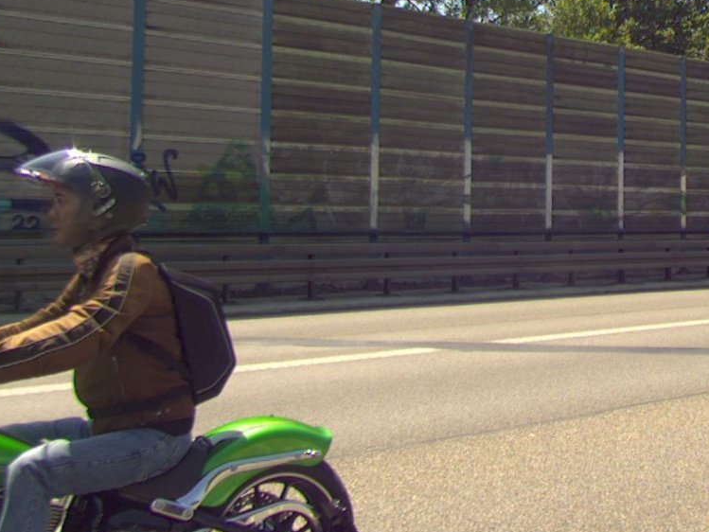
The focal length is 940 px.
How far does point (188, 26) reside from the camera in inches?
597

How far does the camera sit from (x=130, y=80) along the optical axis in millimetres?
14817

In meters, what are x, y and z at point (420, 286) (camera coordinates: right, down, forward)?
(1.21, 0.35, 16.98)

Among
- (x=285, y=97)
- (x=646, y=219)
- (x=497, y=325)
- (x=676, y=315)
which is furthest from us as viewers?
(x=646, y=219)

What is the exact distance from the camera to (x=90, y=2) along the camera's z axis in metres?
14.5

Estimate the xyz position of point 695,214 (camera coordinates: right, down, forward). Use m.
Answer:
(7.80, -1.11, 20.66)

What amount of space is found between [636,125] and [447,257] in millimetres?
5660

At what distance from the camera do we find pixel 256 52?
15706 mm

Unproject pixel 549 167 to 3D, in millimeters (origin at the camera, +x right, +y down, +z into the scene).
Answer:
(3921, -1917, 18620)

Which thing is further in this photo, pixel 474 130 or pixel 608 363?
pixel 474 130

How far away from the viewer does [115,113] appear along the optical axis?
14735mm

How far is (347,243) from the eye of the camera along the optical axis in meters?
16.5

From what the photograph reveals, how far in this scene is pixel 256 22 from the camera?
1568 cm

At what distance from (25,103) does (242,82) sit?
3167 millimetres

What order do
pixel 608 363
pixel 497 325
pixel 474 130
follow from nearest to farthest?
pixel 608 363 < pixel 497 325 < pixel 474 130

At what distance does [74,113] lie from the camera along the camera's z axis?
1449 cm

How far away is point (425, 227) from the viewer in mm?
17209

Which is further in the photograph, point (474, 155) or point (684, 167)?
point (684, 167)

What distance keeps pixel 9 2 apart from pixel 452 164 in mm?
7523

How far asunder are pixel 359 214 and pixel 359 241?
17.6 inches

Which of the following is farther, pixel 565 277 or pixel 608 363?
pixel 565 277

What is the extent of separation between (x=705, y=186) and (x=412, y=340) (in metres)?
12.5

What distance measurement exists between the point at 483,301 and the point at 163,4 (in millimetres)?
6596
